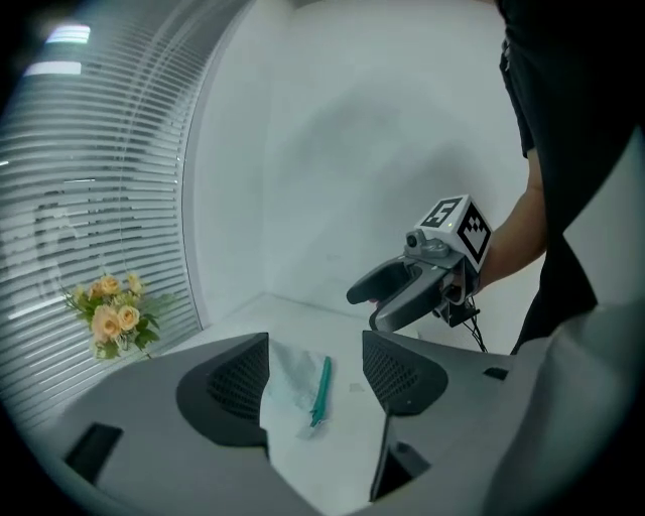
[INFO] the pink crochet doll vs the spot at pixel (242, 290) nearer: not in the image
[INFO] nearer to lens (the pouch / the spot at pixel (453, 320)): the spot at pixel (453, 320)
